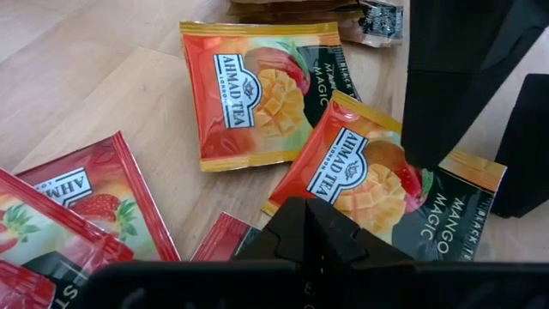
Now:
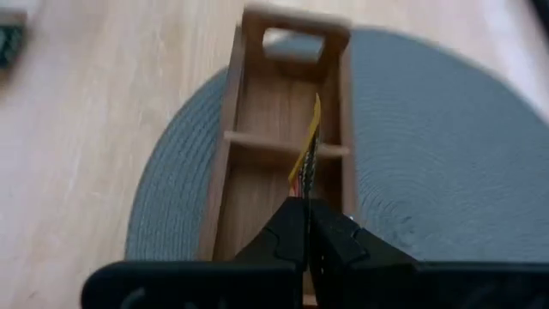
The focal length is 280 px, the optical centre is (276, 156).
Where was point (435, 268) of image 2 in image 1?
on the gripper
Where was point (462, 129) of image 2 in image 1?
out of view
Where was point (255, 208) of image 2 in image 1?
out of view
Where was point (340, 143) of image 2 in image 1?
out of view
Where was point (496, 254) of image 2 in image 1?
out of view
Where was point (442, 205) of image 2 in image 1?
out of view
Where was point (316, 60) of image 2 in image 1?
out of view
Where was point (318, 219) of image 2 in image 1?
on the gripper
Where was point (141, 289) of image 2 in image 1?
on the gripper
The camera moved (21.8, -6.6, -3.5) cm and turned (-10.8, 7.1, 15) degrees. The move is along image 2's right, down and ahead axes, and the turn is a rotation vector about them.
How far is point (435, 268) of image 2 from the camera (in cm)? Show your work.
Same point in image 1: it moves with the camera, so can't triangulate
Estimated depth ~ 3.6 cm
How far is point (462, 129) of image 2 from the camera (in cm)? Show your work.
Same point in image 1: out of view, so can't triangulate
Estimated depth ~ 23.3 cm
